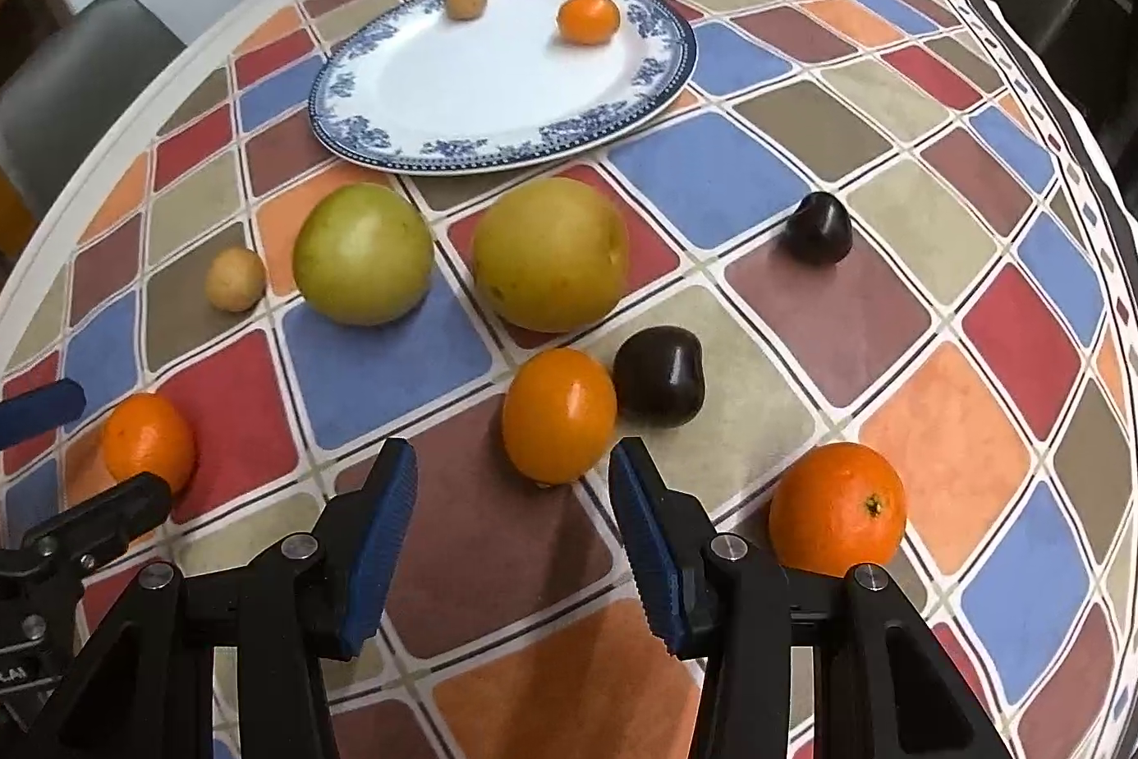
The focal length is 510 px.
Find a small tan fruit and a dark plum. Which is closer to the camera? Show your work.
Small tan fruit: pixel (236, 281), depth ≈ 18.3 cm
Dark plum: pixel (660, 377), depth ≈ 13.4 cm
Depths: 13.4 < 18.3
Closer to the camera: dark plum
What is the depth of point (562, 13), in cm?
24.3
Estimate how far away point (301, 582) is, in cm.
7.0
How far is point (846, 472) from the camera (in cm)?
10.2
